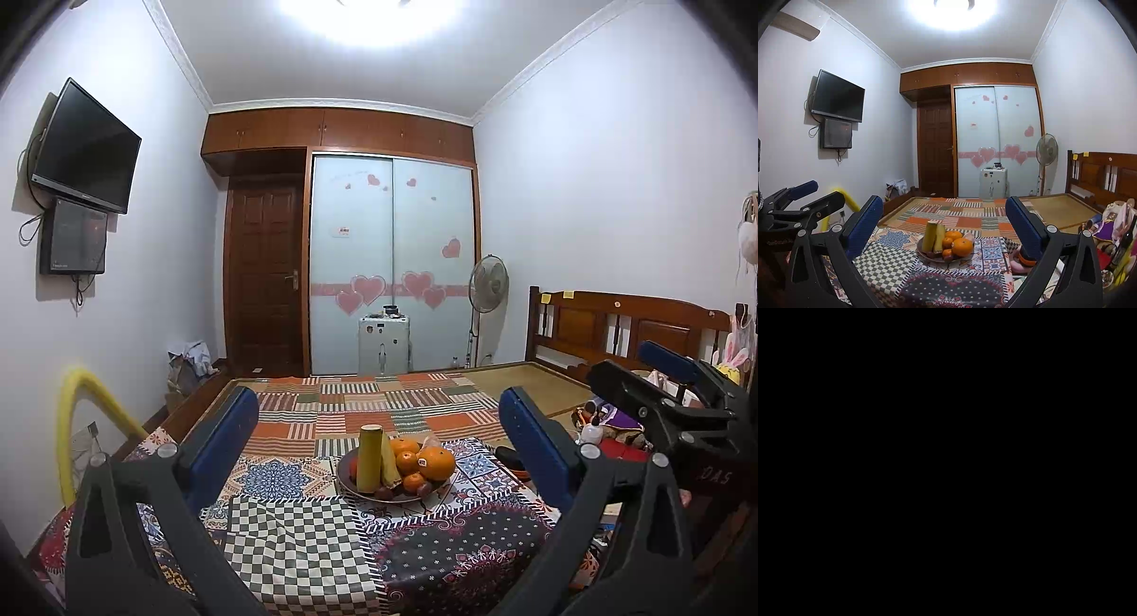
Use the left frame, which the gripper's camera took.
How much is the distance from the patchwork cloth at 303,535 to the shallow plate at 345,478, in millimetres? 143 mm
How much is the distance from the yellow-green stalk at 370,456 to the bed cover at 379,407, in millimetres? 827 mm
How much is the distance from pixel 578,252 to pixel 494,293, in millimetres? 772 mm
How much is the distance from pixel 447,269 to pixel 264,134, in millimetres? 2040 mm
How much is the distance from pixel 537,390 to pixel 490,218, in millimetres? 1631 mm
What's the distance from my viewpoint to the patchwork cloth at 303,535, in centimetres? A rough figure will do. 30 cm
